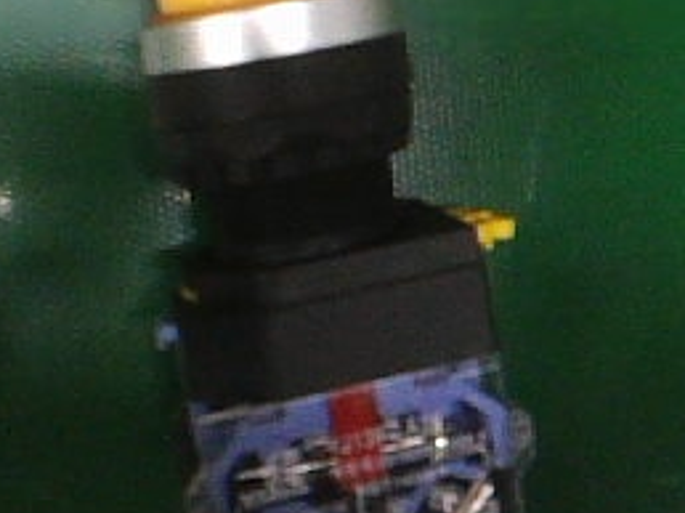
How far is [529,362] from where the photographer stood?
17.3 centimetres

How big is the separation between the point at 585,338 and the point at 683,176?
26 millimetres

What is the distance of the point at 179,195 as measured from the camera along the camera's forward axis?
0.163 m

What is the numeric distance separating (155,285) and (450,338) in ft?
0.133

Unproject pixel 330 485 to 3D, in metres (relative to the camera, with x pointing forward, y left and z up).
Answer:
(0.143, 0.001, -0.024)

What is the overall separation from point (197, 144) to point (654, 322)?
7.0cm

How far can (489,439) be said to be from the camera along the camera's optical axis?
14.6cm

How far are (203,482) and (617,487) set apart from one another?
6.2cm

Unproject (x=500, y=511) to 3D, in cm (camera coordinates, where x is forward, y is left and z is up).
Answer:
(14.7, -1.7, -2.7)

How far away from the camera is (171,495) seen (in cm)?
16.6

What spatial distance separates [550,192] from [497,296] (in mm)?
15

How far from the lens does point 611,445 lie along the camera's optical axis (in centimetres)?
17.6

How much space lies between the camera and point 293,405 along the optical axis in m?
0.142

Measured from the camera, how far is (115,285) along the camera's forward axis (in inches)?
6.41

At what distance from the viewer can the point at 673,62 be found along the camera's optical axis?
174 millimetres

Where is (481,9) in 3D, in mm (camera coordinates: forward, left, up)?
(168, -18, 32)

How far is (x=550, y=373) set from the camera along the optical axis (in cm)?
17.4

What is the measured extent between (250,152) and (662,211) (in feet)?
0.208
